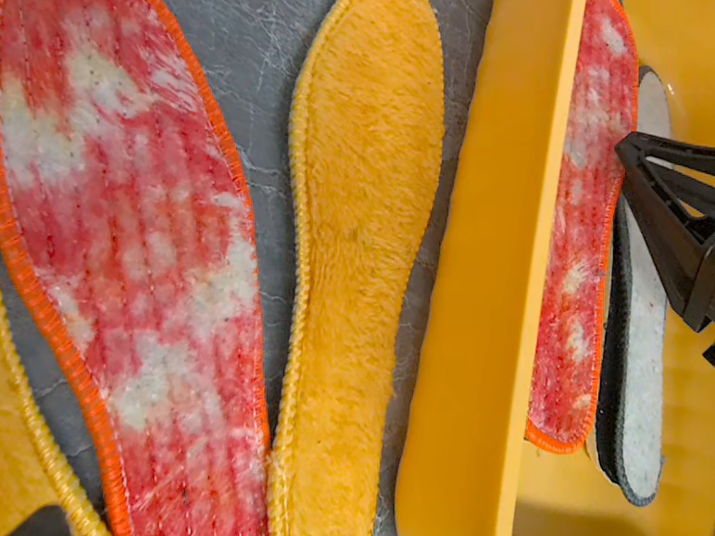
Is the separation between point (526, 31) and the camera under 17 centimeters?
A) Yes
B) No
B
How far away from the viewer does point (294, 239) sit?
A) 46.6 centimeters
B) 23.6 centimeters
B
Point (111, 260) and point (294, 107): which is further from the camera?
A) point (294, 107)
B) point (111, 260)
A
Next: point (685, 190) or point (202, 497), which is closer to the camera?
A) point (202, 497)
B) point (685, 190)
A
